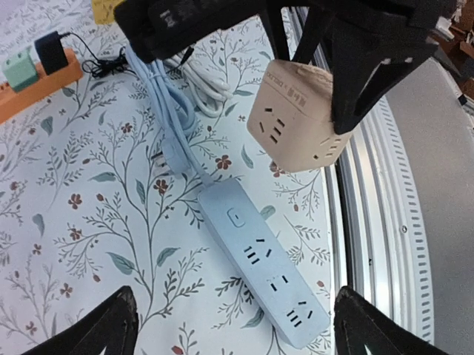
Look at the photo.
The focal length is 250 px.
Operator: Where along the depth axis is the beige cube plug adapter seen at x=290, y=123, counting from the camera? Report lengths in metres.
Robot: That's 0.143 metres.
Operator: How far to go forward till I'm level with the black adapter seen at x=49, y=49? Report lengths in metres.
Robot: The black adapter seen at x=49, y=49: 0.215 metres.
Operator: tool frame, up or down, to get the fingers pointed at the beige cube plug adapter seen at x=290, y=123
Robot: In the gripper frame, the vertical direction toward the beige cube plug adapter seen at x=290, y=123 is up.
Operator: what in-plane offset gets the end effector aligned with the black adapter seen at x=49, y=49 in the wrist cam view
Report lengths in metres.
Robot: That's 0.236 metres to the left and 0.131 metres up.
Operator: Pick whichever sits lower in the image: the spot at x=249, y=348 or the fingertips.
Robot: In the image, the spot at x=249, y=348 appears lower than the fingertips.
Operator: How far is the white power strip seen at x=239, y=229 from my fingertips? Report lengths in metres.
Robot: Distance is 0.129 metres.
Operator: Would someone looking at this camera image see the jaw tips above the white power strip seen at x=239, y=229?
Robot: No.
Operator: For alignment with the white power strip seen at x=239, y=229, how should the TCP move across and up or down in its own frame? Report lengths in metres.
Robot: The sideways and vertical offset from the gripper's axis to the white power strip seen at x=239, y=229 is 0.003 metres to the right and 0.052 metres down.
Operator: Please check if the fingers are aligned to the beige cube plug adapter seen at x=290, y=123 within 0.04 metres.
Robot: No
